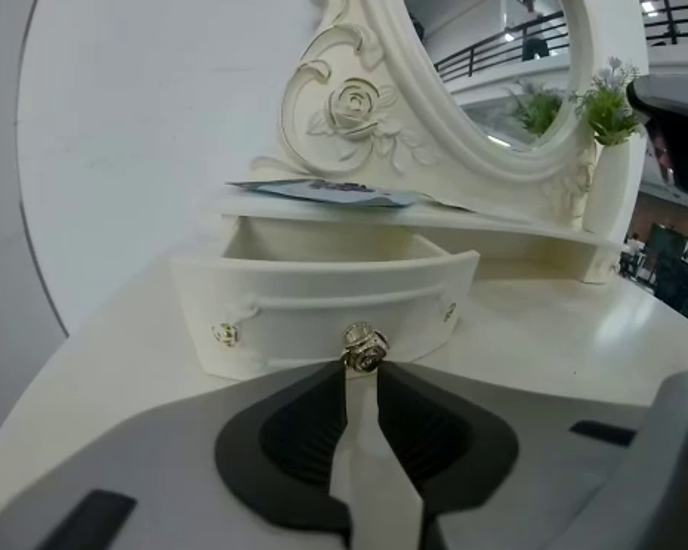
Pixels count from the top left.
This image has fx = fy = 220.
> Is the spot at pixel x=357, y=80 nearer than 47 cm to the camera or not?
yes
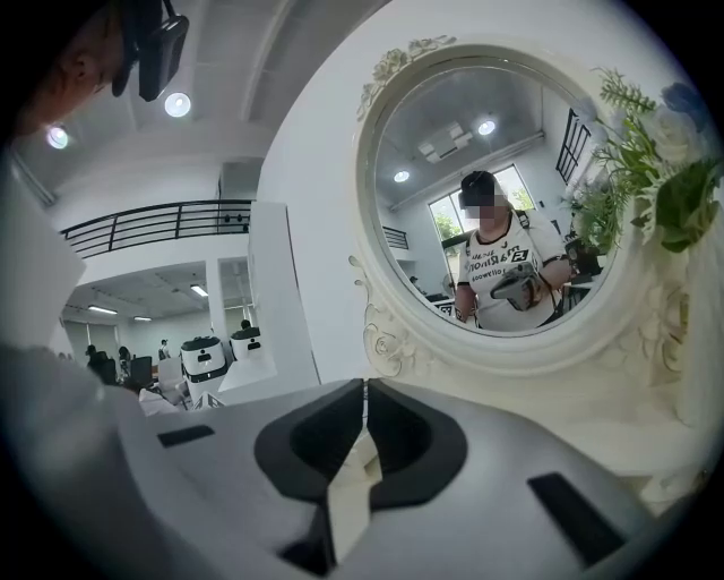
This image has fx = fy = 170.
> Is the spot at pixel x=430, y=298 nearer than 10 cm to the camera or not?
no
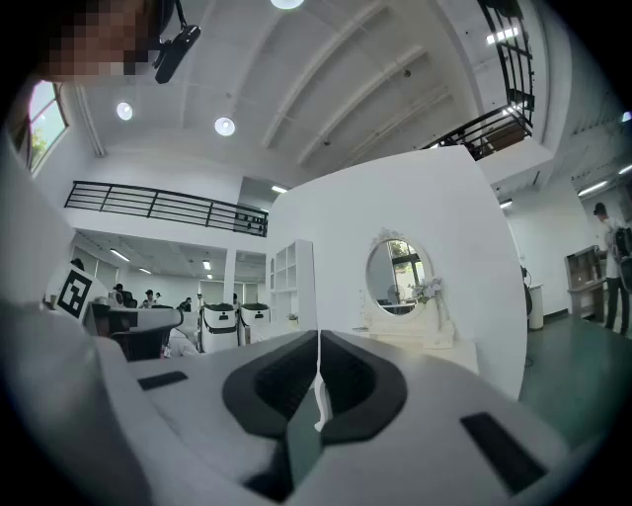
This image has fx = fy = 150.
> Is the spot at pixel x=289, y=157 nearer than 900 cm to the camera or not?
yes
